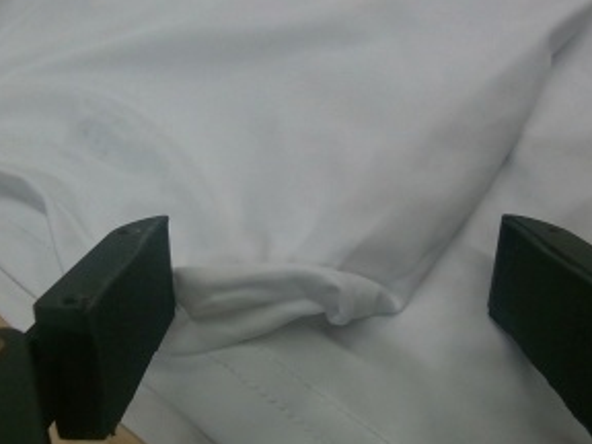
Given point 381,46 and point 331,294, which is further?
point 381,46

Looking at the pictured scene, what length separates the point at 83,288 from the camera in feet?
0.219

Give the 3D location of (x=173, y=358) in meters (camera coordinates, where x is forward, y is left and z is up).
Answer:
(0.096, 0.026, -0.029)

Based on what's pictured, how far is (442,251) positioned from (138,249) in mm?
62

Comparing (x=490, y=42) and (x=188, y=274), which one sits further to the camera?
(x=490, y=42)

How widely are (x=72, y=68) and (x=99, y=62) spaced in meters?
0.012

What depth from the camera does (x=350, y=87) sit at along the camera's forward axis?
12.6cm

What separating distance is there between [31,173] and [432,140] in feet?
0.411

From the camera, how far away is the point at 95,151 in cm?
14.8

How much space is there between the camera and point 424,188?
97mm

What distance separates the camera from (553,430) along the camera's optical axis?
78 mm

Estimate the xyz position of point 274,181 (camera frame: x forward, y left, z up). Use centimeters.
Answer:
(11.4, 0.5, 1.0)

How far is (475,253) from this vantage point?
0.095m

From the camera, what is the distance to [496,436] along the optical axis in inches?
3.11

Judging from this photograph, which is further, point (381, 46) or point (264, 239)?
point (381, 46)

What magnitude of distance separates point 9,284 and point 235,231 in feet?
0.258

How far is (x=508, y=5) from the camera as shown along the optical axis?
12.7 cm

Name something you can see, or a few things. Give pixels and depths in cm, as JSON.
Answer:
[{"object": "fabric", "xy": [101, 130], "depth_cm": 15.2}]
